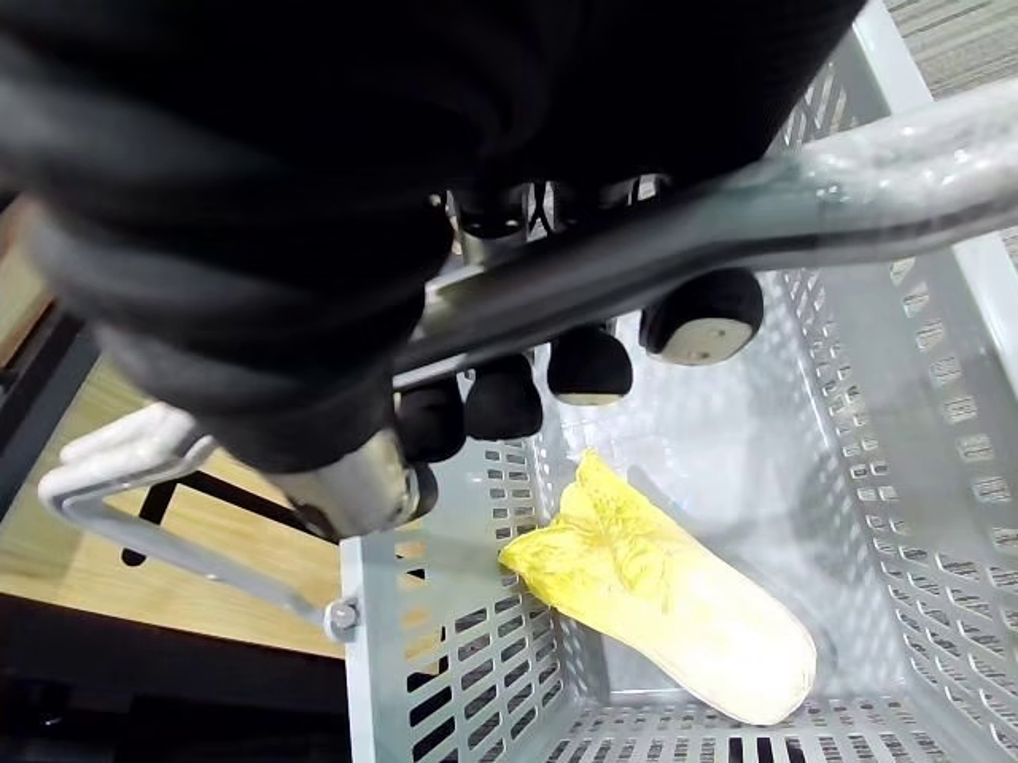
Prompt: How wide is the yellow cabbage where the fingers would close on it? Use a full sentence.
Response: The yellow cabbage has a width of 7.2 cm.

